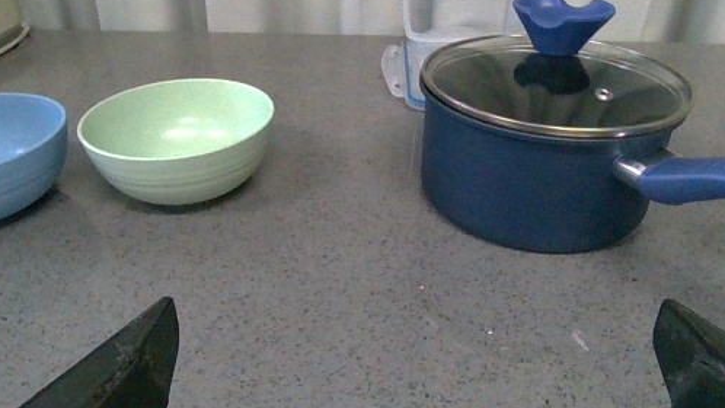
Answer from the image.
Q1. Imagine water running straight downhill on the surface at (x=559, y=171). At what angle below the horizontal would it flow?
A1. 84 degrees

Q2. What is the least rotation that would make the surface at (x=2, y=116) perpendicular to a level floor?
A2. 16 degrees

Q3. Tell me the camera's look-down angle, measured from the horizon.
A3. 32 degrees

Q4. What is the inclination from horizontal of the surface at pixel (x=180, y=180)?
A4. 76 degrees

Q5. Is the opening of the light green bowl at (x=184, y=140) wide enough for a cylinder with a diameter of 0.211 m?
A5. No

